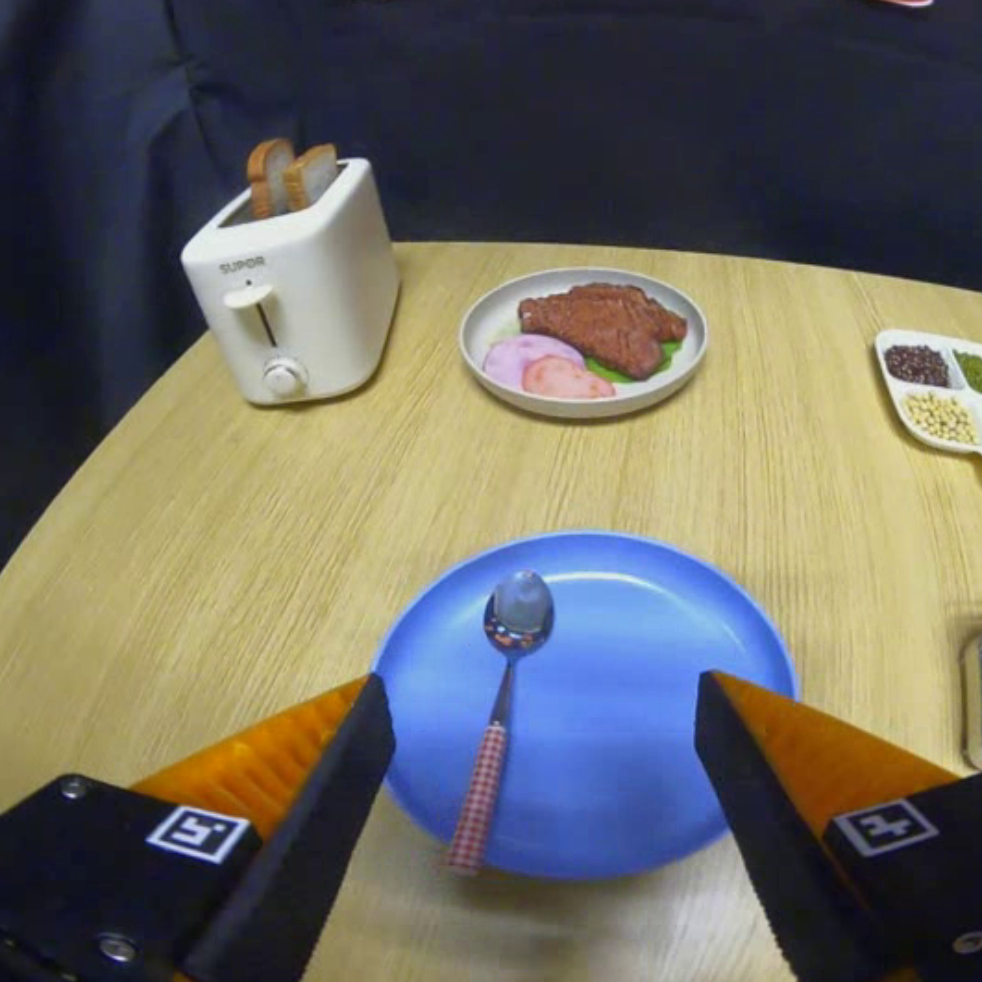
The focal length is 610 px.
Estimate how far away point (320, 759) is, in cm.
10.0
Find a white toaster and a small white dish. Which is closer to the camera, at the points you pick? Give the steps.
White toaster: pixel (294, 270), depth: about 36.7 cm
Small white dish: pixel (492, 322), depth: about 50.8 cm
Depths: 36.7 < 50.8
Answer: white toaster
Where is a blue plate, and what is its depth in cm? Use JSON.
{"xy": [607, 803], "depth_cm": 22.7}
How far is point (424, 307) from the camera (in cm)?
56.8
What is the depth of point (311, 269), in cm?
37.2
